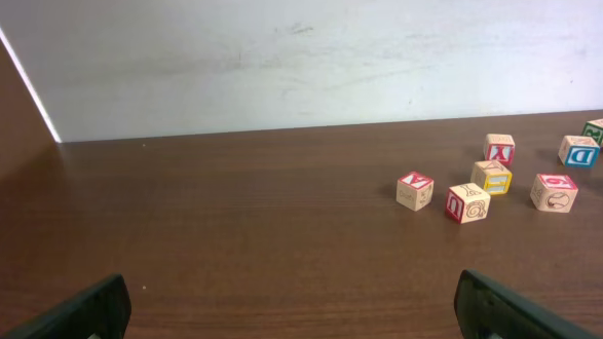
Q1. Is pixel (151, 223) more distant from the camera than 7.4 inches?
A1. Yes

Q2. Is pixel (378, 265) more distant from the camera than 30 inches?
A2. No

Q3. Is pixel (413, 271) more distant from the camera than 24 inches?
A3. No

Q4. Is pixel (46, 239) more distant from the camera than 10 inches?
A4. Yes

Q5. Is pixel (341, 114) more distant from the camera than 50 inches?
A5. No

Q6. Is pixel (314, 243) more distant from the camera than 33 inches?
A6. No

